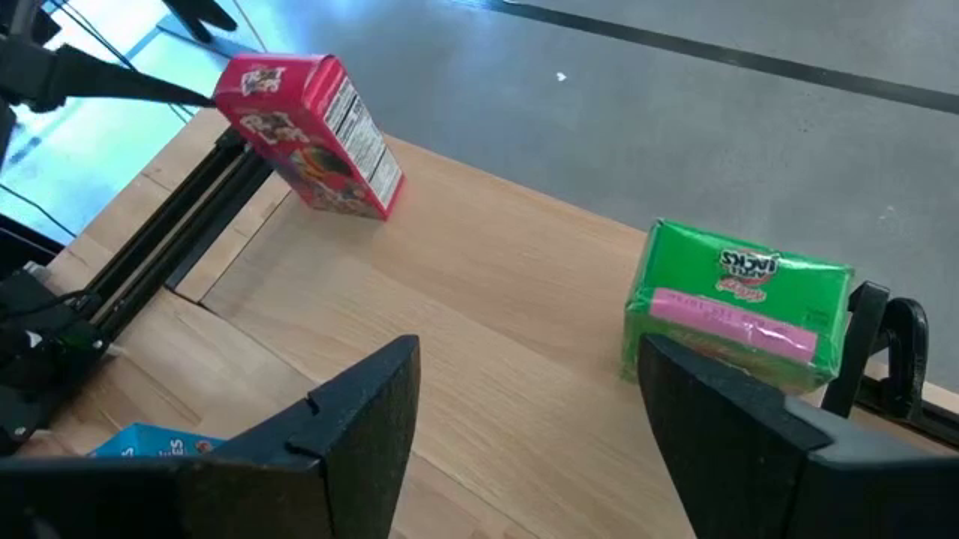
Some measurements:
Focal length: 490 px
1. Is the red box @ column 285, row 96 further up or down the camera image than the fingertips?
The red box @ column 285, row 96 is further up in the camera image.
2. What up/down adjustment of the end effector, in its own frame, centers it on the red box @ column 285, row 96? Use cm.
You'd move 5.2 centimetres up.
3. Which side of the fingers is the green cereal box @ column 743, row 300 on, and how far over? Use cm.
About 7.9 centimetres to the right, I think.
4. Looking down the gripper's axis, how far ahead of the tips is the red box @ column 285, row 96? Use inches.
Still 7.7 inches.
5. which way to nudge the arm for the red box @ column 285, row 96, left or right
Left, as far as I can tell.
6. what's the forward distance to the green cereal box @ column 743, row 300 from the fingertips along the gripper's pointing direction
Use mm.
I'd say 61 millimetres.
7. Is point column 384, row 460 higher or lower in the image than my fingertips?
Point column 384, row 460 is lower in the image.
